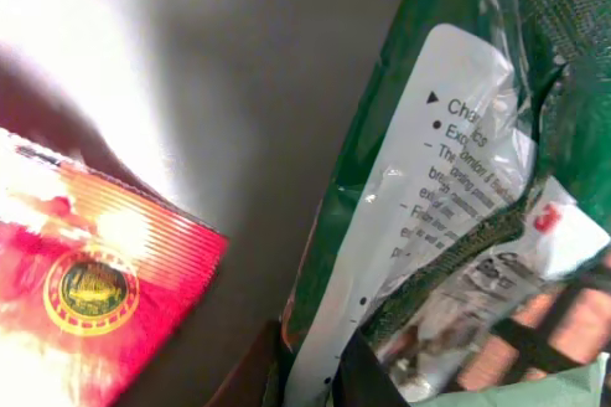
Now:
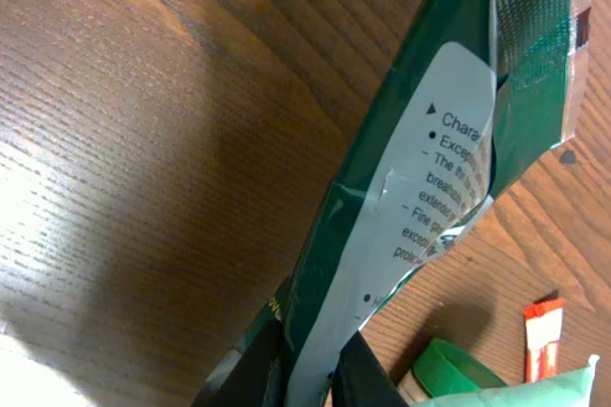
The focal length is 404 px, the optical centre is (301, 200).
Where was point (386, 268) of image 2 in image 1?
moved
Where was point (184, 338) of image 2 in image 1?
out of view
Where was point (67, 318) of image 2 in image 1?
out of view
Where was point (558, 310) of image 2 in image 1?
out of view
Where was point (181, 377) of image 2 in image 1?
out of view
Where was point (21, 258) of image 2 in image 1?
out of view
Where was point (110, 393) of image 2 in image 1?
out of view
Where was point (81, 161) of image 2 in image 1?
out of view
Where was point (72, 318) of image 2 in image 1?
out of view
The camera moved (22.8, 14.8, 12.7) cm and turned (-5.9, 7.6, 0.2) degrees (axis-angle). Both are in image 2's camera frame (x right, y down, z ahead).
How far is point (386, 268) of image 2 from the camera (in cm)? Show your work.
In image 1: it moved, so can't triangulate
Depth ~ 7.7 cm
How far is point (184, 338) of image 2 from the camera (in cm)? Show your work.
In image 1: out of view, so can't triangulate
Depth ~ 21.6 cm
